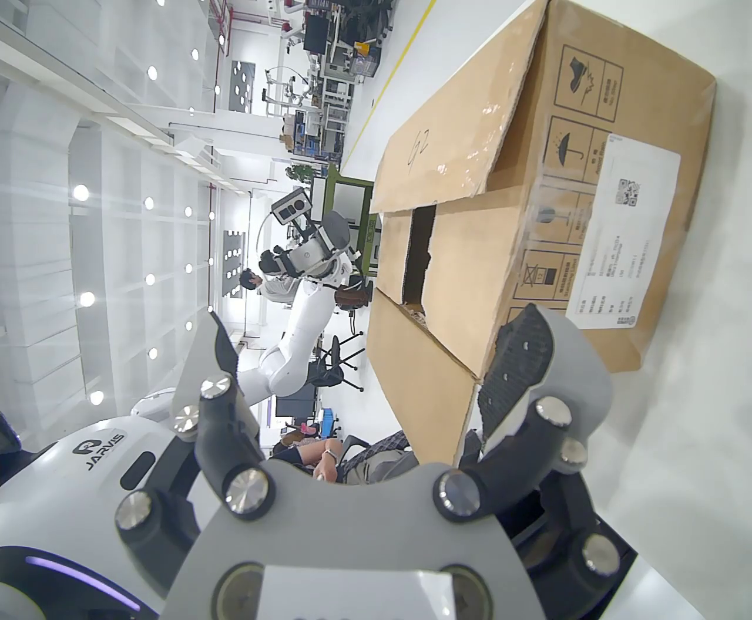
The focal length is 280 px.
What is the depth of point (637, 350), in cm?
21.7
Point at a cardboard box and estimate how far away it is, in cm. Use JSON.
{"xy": [547, 179], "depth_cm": 16.0}
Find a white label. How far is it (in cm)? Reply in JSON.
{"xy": [635, 190], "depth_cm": 17.3}
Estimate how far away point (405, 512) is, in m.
0.055
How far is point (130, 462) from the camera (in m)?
0.384
